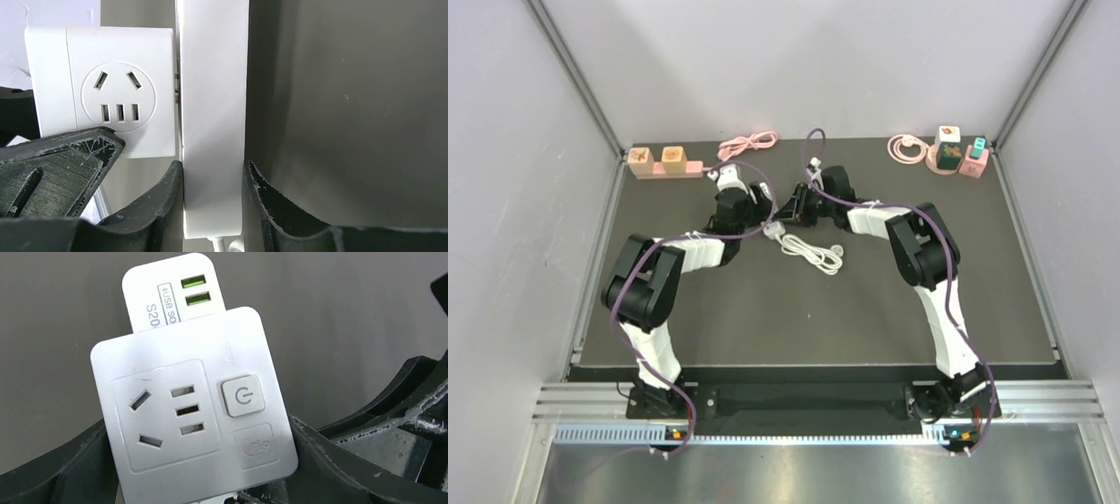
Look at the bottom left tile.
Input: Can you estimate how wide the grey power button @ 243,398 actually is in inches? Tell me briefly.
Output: About 0.5 inches across.
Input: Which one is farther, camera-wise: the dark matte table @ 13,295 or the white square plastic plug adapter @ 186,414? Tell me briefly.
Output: Looks like the dark matte table.
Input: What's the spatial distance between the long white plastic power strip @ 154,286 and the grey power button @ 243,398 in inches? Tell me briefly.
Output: approx 3.8 inches
